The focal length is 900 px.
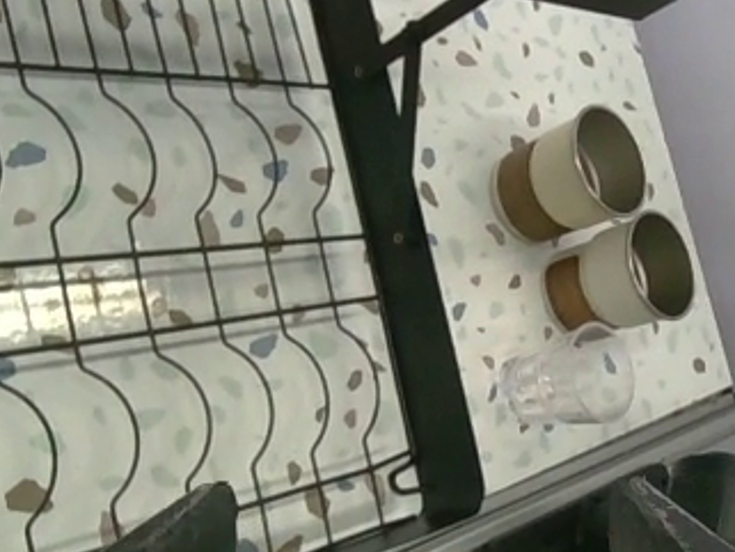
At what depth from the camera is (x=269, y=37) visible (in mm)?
542

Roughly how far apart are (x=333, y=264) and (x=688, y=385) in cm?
35.8

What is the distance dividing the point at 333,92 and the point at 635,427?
1.120 feet

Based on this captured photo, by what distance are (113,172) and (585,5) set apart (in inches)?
9.76

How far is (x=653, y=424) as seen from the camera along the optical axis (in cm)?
68.0

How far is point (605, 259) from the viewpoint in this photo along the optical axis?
1.927 feet

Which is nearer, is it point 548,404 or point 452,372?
point 452,372

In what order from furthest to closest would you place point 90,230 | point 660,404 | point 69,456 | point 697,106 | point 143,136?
point 697,106, point 660,404, point 143,136, point 90,230, point 69,456

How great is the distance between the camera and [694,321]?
0.749m

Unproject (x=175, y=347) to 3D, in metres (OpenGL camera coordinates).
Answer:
(-0.094, -0.036, -0.454)

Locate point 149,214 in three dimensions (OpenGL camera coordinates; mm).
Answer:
(-107, 30, -465)

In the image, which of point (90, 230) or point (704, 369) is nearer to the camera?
point (90, 230)

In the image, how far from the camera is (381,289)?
0.516 meters

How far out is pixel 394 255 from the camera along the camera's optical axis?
1.650ft

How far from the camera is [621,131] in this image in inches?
23.88

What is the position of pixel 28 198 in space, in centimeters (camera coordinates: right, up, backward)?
(-15.3, 3.4, -43.2)

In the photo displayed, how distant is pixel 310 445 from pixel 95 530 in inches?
4.81

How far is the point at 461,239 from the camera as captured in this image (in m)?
0.600

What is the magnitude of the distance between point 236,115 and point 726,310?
520mm

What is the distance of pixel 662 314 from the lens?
57.9 cm

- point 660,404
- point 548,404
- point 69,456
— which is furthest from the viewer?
point 660,404

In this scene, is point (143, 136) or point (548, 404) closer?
point (143, 136)

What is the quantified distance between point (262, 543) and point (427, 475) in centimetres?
10.0
